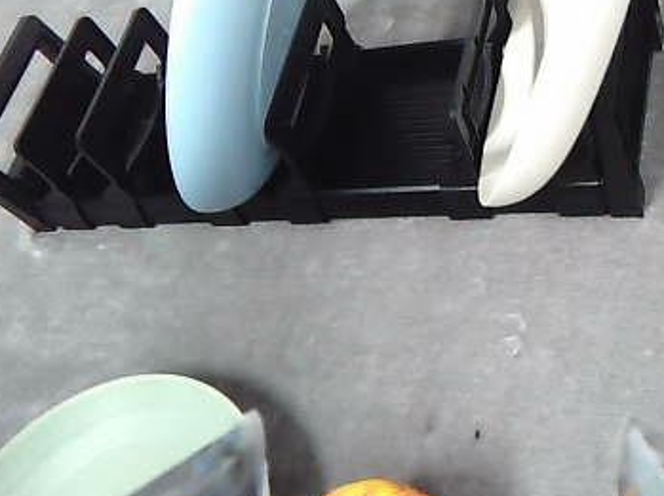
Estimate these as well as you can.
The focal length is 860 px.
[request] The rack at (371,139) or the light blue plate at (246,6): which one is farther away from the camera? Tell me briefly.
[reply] I think the rack.
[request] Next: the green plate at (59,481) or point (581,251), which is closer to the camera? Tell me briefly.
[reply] Going with point (581,251).
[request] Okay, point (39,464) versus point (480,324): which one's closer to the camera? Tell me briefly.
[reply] Point (480,324), by the look of it.
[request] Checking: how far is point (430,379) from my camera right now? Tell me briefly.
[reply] About 40.6 cm from the camera.
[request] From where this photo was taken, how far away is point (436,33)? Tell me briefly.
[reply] That's 52.6 cm.
